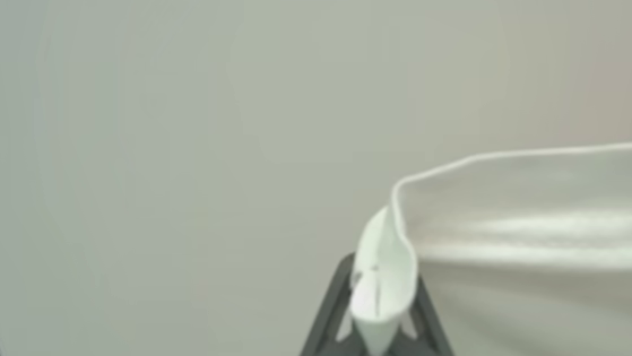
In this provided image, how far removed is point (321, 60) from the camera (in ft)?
1.08

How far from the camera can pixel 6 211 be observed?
0.37 metres

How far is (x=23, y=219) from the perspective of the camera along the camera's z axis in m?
0.37

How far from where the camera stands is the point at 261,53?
33.1 cm
